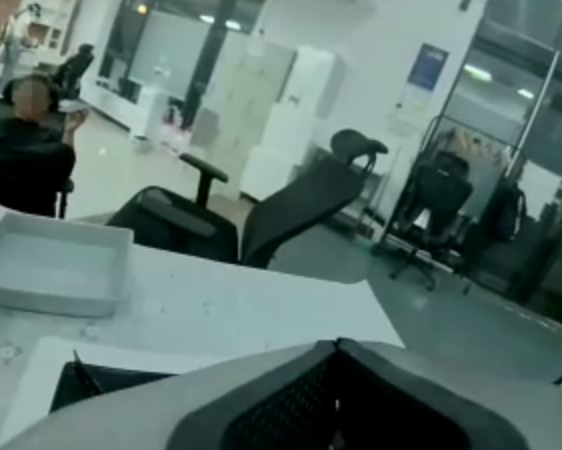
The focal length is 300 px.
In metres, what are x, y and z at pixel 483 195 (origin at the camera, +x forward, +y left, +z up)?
(2.716, -2.088, 0.283)

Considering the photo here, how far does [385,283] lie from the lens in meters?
2.389

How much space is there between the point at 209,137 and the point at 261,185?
2.734ft

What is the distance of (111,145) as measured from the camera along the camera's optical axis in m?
3.548

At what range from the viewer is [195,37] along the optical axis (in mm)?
3872

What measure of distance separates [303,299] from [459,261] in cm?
301.1

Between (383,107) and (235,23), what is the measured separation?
7.909 feet

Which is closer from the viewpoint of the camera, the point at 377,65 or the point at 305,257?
the point at 305,257

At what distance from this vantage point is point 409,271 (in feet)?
9.058

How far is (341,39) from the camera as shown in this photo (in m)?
2.832

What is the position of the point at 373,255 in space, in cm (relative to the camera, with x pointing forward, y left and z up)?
(279.7, -86.8, -29.7)

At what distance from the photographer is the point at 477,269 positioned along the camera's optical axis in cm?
288.8

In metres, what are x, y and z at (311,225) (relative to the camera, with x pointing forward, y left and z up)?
(0.979, -0.096, -0.001)

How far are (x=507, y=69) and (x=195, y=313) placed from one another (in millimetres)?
3528

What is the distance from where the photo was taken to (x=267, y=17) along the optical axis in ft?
10.251

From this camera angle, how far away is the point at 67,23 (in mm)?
3985

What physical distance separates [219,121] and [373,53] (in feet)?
5.897

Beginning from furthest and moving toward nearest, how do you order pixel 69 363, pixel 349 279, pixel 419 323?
pixel 349 279, pixel 419 323, pixel 69 363

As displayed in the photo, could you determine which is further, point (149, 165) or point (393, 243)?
point (149, 165)

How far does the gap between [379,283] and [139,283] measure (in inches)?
86.89

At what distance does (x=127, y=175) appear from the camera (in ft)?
9.741

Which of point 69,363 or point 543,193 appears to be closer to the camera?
point 69,363

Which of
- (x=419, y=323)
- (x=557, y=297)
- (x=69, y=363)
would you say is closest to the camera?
(x=69, y=363)
